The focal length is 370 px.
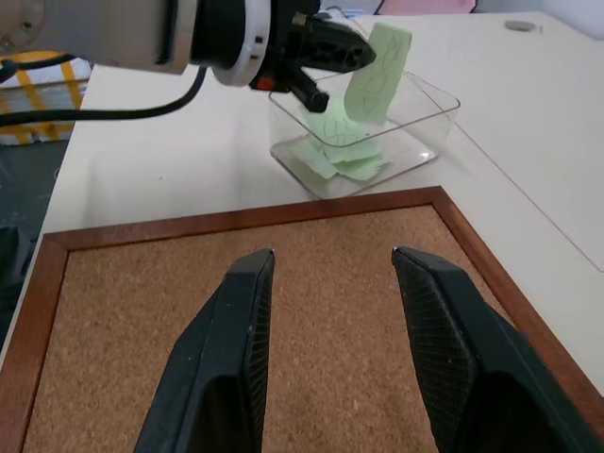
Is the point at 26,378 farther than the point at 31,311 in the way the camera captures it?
No

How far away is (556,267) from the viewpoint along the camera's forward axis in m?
0.268

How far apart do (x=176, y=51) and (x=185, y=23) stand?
0.015 m

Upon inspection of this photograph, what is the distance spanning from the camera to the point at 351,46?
0.240 m

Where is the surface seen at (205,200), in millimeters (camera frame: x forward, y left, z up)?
(301, 74, 22)

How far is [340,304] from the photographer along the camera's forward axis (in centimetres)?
22.4

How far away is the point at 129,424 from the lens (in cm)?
17.4

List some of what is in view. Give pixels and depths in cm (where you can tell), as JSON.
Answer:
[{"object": "clear box", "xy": [430, 126]}, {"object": "green note", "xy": [377, 73], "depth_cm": 28.0}]

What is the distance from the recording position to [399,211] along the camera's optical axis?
11.28 inches

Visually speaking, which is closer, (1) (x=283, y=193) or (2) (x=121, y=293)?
(2) (x=121, y=293)

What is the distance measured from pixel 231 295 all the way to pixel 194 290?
16.7cm

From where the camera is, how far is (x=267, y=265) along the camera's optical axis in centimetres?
8.6

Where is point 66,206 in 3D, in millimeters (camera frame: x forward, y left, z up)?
(291, 182, 17)

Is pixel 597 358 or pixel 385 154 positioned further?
pixel 385 154

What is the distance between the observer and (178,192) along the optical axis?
307mm

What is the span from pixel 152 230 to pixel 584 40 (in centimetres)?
75.8

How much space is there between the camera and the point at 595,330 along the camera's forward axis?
9.17 inches

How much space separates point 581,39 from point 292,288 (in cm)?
71.9
